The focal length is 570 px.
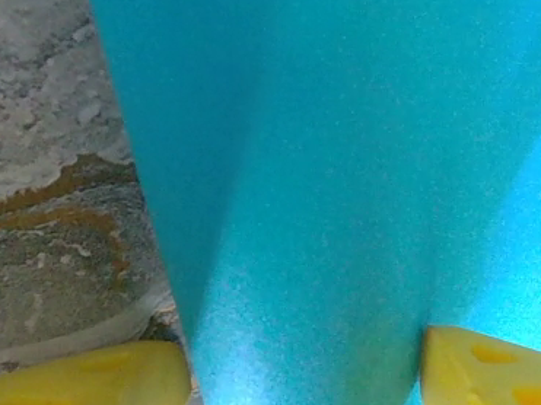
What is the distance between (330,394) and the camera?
99mm

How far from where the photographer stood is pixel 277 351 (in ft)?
0.301

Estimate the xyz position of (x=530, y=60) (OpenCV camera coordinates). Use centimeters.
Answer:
(3.6, -2.0, 7.8)

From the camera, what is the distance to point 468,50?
0.074 metres

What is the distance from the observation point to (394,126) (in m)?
0.077

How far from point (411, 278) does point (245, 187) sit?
3.3cm

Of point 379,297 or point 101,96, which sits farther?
point 379,297

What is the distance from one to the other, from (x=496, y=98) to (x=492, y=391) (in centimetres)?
3.9

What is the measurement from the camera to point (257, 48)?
67 millimetres

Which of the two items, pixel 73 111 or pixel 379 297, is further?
pixel 379 297

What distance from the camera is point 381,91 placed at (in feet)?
0.243

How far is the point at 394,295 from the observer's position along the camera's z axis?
3.62 inches

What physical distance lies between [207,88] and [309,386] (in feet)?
0.178

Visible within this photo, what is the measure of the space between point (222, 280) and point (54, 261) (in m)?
0.023

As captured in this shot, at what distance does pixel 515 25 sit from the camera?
74 millimetres

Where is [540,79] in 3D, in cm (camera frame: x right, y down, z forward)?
(3.9, -1.8, 8.0)

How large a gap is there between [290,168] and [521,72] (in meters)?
0.035

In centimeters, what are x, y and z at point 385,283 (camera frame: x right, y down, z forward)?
(1.8, 1.2, 9.0)

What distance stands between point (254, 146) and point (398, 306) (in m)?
0.038

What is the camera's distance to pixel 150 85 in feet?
0.219
